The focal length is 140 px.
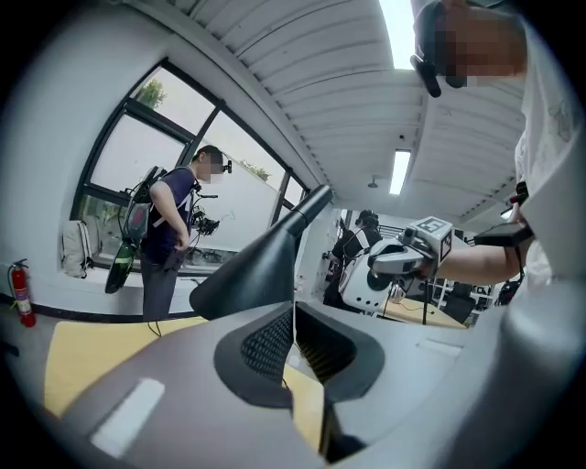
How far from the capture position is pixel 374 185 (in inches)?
117.18

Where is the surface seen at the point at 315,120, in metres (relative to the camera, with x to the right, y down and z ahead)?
(0.355, -1.688, 1.716)

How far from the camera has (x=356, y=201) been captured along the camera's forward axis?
12.595 feet

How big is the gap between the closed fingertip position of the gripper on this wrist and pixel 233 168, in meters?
1.911

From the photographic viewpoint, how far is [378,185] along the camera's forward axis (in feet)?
9.672

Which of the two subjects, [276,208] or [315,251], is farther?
[315,251]

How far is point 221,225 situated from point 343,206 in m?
3.492

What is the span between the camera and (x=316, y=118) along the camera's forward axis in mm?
1680

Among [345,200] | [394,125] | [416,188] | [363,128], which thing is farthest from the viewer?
[345,200]

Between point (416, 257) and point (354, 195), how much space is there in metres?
4.286

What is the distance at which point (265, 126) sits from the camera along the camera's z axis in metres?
1.740

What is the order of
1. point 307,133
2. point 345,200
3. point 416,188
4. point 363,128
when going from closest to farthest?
point 363,128 < point 307,133 < point 416,188 < point 345,200

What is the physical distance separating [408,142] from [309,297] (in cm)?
327.3

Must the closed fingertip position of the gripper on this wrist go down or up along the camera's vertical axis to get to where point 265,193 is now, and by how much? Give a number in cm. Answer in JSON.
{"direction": "up", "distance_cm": 68.3}

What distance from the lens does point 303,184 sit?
300.8cm

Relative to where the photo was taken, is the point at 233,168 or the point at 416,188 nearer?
the point at 233,168

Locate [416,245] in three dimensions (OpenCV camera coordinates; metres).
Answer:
(0.238, 0.023, 0.211)

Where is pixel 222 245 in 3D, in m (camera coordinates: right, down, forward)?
(-0.895, 0.155, 1.688)

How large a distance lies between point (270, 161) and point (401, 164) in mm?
2032

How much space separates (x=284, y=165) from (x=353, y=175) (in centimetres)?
164.6

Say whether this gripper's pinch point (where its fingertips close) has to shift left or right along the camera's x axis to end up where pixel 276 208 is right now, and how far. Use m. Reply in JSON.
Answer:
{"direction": "left", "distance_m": 0.267}

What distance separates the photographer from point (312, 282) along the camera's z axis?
9.025 ft

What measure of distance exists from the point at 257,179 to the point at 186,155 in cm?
104.3

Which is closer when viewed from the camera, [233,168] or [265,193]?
[233,168]

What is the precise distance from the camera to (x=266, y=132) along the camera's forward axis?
1.841 metres

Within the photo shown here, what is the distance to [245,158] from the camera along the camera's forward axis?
1728mm

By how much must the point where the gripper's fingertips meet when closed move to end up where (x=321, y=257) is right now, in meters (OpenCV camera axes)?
(0.612, 0.456, 2.670)
